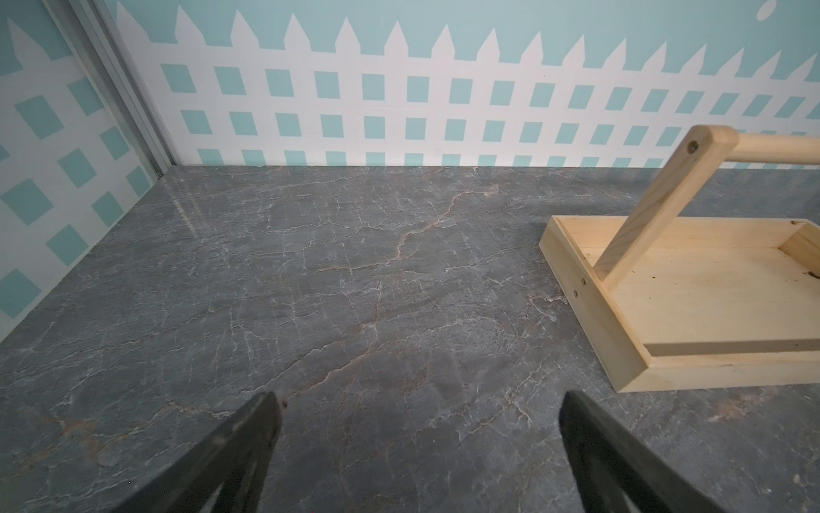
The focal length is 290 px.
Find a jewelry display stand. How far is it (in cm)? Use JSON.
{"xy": [732, 372], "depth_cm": 19.6}
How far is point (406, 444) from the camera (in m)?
0.175
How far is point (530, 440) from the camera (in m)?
0.181
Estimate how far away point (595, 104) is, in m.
0.427
